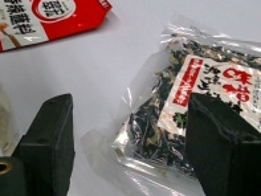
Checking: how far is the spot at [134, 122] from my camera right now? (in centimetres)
26.0 centimetres.
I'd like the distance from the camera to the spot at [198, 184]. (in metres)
0.234 metres.
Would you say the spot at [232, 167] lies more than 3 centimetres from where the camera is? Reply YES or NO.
YES.
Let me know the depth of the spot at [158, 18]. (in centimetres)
41.7 centimetres.
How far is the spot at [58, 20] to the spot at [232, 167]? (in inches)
14.3 inches.
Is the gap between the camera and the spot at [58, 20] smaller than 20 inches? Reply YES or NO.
YES.
